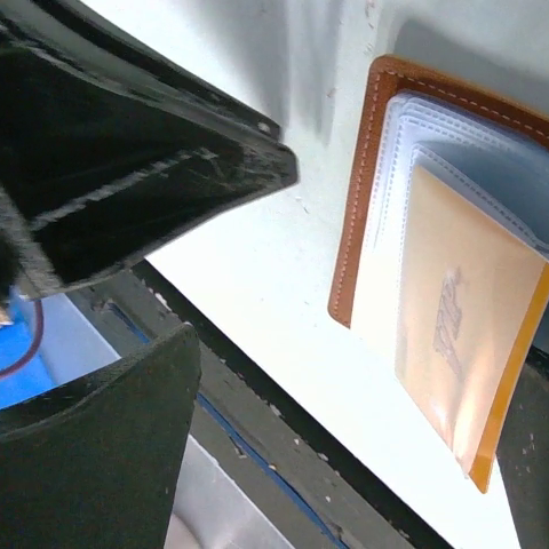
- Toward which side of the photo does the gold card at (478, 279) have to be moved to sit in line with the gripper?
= left
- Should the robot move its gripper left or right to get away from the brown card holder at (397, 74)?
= left
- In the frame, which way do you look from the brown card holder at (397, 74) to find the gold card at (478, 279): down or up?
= down
